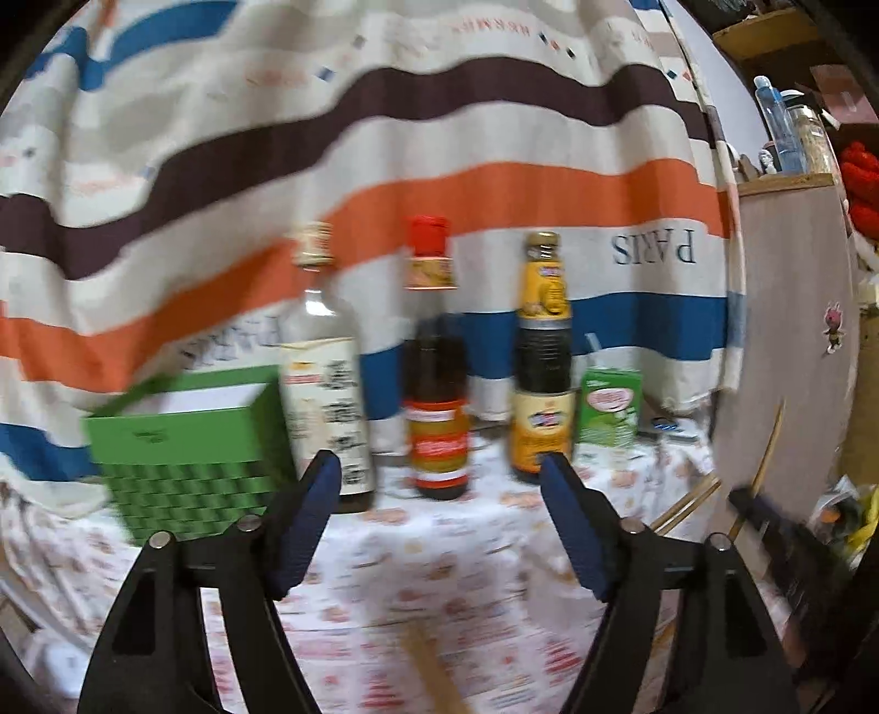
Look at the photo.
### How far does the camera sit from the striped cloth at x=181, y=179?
Roughly 18.4 cm

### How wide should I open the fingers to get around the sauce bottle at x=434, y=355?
Roughly 5.4 cm

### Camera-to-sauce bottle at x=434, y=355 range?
Roughly 28.0 cm

